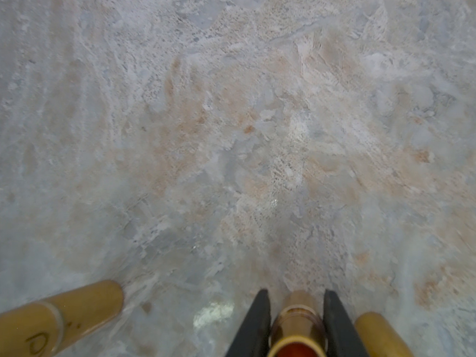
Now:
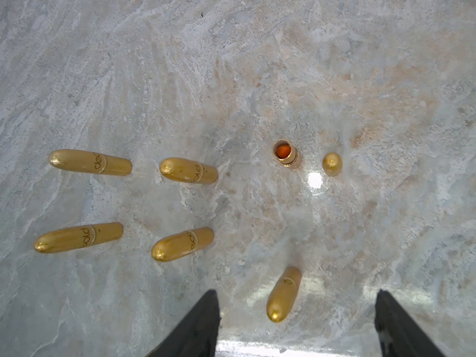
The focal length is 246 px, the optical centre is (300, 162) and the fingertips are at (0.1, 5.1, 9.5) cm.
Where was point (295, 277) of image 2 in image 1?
out of view
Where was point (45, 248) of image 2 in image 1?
out of view
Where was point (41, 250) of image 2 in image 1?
out of view
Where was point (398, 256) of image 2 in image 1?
out of view
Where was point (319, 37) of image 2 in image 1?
[379, 69]
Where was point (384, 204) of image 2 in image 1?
out of view
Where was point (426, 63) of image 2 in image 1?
out of view
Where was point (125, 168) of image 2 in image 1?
out of view
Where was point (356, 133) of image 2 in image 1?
[429, 275]
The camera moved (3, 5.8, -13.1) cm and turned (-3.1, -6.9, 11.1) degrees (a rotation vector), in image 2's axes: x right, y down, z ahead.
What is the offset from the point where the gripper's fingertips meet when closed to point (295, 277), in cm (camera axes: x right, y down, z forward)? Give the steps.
Match in image 1: out of view, so can't triangulate
Depth ~ 22.3 cm
Right of the camera ~ -0.5 cm
Down from the camera ~ 9.7 cm
Offset = (right, down, depth) - fingertips = (-0.5, 9.7, 22.3) - (0.1, 5.1, 9.5) = (-0.6, 4.6, 12.8) cm
Would closing now pinch that exact spot? no
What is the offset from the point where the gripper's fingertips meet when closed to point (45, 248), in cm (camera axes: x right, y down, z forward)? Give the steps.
Match in image 1: out of view, so can't triangulate
Depth ~ 19.8 cm
Right of the camera ~ -20.5 cm
Down from the camera ~ 6.5 cm
Offset = (right, down, depth) - fingertips = (-20.5, 6.5, 19.8) - (0.1, 5.1, 9.5) = (-20.6, 1.4, 10.3) cm
Would closing now pinch that exact spot? no
